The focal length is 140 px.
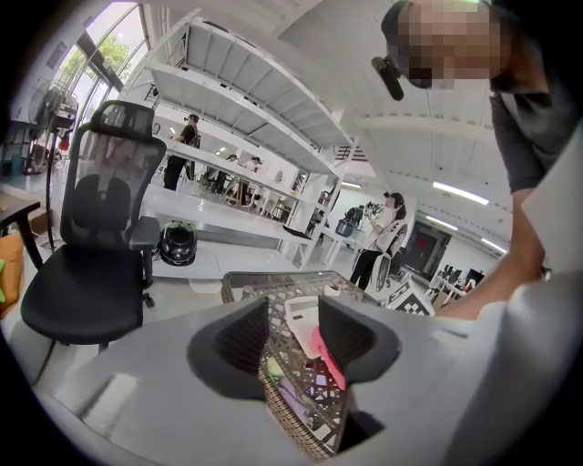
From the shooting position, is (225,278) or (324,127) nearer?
(225,278)

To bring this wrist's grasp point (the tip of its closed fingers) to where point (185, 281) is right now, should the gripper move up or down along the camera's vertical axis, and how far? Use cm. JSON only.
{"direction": "down", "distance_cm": 36.6}

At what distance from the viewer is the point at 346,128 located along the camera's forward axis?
5.947 ft

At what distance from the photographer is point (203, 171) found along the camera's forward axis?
478.4cm

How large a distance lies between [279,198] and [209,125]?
4.776m

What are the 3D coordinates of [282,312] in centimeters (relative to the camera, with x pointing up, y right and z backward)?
(-22.9, -3.2, -35.6)

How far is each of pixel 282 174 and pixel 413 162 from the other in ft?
11.557

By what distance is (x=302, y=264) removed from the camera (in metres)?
1.712

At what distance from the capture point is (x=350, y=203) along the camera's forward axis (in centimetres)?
507.1

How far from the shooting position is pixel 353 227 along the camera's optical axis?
2266 millimetres

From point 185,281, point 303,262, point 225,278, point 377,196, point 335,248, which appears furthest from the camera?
point 377,196

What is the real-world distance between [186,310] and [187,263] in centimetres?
36.2

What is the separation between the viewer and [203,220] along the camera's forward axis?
2.718 feet

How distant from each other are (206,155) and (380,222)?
173.4 centimetres

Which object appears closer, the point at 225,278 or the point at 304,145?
the point at 225,278

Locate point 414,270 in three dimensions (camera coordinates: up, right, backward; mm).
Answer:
(-1642, 5123, -4603)

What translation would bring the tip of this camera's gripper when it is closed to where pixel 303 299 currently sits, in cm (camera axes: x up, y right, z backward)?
(-13.6, 1.9, -25.0)

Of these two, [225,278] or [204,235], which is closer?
[225,278]

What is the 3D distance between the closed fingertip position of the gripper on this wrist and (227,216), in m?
1.148

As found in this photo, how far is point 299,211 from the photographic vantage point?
6.417 feet

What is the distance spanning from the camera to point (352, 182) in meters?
4.922

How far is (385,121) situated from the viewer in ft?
5.178

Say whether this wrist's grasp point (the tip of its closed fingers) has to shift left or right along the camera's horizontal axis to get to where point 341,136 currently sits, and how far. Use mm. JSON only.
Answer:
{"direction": "right", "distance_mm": 511}

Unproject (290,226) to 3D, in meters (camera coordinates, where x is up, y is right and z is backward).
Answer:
(0.090, -0.058, -2.019)

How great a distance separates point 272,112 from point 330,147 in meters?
0.885

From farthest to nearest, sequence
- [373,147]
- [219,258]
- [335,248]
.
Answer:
[373,147] → [335,248] → [219,258]

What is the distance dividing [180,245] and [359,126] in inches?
118.12
